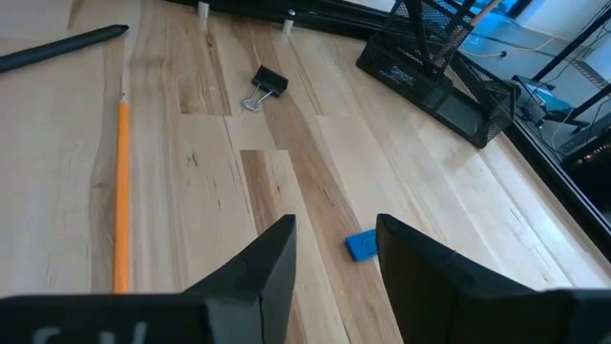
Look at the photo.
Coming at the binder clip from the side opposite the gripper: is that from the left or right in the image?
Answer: left
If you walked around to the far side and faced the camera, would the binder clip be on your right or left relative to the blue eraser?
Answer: right
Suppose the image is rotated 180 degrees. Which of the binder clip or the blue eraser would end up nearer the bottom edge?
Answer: the binder clip
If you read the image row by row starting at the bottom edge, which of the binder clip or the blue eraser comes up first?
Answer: the blue eraser
